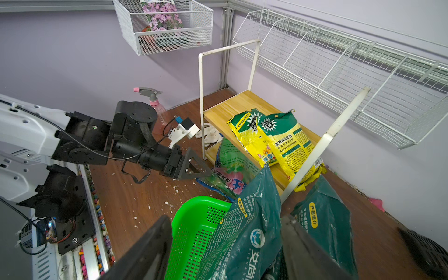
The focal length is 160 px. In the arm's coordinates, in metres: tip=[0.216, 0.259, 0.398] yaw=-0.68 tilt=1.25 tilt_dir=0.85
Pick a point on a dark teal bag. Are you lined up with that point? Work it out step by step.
Dark teal bag: pixel (244, 237)
Where the gripper would land if it went straight down: (213, 264)
Offset right in the image ≈ 0.036 m
Offset up in the image ≈ 0.023 m
Image right, in the arm's axes = (cos(yaw), sin(yaw)) = (cos(-0.68), sin(-0.68)) = (0.778, -0.629)
Image up, in the arm's axes = (-sin(yaw), cos(yaw)) = (0.629, 0.778)
Move = offset right × image right + offset up × image up = 0.036 × (0.778, -0.629) + 0.023 × (0.629, 0.778) = (0.042, -0.005) m
Target = tip + move = (0.216, 0.259) + (0.042, -0.005) = (0.258, 0.254) m
Distance to move = √(0.042² + (-0.005)²) = 0.042 m
Lined up (within 0.02 m)? 0.042 ≥ 0.02, so no
